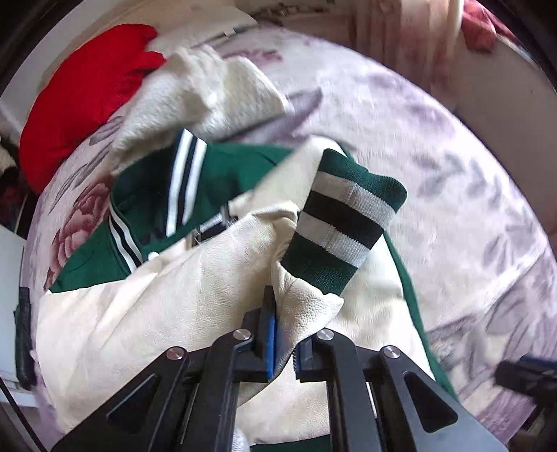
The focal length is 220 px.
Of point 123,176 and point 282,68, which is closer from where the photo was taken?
point 123,176

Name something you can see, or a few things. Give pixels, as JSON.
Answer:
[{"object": "cream towel", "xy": [193, 88]}, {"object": "green varsity jacket", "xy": [144, 222]}, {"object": "red pillow", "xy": [84, 99]}]

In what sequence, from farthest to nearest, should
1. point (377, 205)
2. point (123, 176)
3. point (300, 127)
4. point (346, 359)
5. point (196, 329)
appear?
point (300, 127) > point (123, 176) > point (196, 329) > point (377, 205) > point (346, 359)

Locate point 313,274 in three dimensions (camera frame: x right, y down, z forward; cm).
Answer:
(1.6, 2.1, 9.4)

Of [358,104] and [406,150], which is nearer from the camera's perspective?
[406,150]

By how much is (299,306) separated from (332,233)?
33mm

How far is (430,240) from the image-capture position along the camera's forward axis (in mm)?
194

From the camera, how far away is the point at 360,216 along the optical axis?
85 millimetres

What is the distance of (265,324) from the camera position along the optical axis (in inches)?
3.15

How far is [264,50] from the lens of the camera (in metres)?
0.53

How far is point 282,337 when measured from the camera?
7.8 cm

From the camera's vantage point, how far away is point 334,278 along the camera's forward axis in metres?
0.09

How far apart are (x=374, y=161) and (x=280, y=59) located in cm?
44.9

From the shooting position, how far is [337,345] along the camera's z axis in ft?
0.22

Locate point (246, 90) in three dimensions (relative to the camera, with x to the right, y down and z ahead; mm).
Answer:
(-46, -197, 268)

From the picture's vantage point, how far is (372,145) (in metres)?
0.28

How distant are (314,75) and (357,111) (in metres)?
0.17

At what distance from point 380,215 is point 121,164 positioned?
32.5 cm
